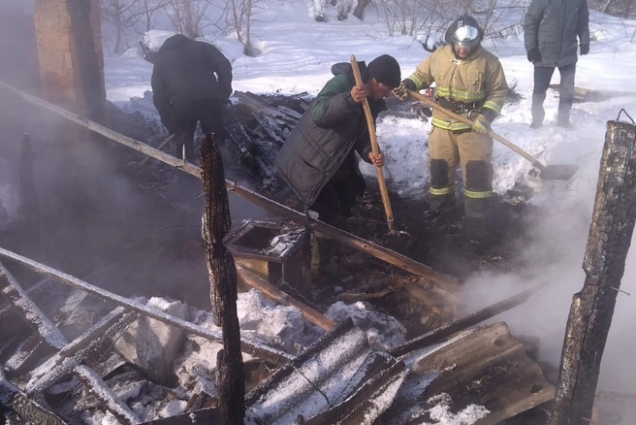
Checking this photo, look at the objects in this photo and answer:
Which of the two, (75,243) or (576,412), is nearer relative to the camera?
(576,412)

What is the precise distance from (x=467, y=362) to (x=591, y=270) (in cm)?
108

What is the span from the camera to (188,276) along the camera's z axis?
5.40 m

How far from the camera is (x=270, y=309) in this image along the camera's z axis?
4.06 m

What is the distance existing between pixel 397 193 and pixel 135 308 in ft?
16.0

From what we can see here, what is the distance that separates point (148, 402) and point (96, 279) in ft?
6.86

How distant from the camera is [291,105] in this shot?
9.86 metres

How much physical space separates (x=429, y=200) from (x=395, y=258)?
3089mm

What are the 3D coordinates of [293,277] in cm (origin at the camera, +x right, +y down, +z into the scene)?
(-22, 58, 462)

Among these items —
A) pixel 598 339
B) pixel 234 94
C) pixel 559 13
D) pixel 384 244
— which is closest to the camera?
pixel 598 339

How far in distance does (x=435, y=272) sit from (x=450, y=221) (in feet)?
7.70

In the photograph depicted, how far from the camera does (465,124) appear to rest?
5.72 m

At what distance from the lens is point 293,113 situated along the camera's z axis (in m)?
9.38

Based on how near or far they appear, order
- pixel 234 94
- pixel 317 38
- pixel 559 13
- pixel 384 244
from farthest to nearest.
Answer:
pixel 317 38
pixel 234 94
pixel 559 13
pixel 384 244

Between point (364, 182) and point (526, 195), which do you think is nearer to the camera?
point (364, 182)

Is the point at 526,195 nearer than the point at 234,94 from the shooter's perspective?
Yes

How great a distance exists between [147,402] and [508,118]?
24.2 feet

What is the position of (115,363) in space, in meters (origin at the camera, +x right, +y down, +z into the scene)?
(-1.43, 1.07, 3.67)

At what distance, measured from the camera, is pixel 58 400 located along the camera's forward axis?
11.1 feet

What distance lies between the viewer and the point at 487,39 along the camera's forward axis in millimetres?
16844

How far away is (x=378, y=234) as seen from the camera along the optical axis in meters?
6.41

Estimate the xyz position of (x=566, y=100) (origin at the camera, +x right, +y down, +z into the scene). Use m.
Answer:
(3.86, -1.74, 8.05)

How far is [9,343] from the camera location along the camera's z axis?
3939 millimetres
